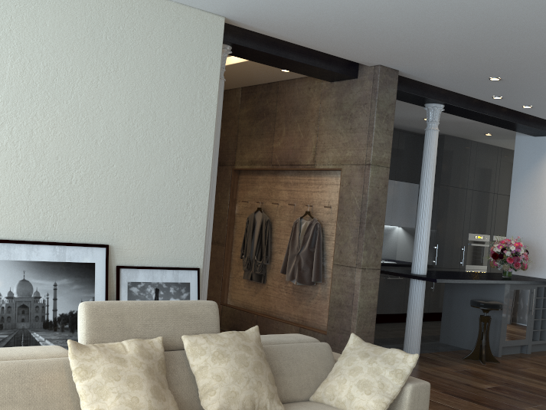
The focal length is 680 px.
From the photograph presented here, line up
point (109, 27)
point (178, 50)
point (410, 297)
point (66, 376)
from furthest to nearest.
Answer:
point (410, 297) → point (178, 50) → point (109, 27) → point (66, 376)

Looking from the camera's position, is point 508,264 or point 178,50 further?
point 508,264

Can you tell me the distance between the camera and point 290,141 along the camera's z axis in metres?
7.57

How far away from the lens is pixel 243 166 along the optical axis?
27.1ft

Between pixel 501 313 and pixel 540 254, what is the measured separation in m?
1.57

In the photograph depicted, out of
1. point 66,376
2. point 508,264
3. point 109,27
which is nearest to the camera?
point 66,376

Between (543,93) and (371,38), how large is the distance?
8.24ft

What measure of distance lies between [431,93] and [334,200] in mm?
1666

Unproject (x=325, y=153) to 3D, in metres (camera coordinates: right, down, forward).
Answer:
(0.54, -0.53, 7.09)

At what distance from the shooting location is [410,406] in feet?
12.2

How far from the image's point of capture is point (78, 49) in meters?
4.78

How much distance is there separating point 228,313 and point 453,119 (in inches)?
160

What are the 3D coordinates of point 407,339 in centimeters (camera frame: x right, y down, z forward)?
(154, 155, 773)

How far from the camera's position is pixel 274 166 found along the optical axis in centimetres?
776

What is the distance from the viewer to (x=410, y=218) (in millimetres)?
10908

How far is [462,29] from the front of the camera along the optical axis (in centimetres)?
518

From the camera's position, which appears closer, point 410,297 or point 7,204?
point 7,204

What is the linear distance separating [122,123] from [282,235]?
3.11 m

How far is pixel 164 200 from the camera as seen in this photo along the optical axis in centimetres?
522

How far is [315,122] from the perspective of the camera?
23.8ft

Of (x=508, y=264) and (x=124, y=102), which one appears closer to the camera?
(x=124, y=102)

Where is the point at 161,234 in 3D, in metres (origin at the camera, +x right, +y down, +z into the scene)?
(-0.85, 0.23, 5.21)

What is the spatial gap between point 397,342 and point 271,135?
10.1ft
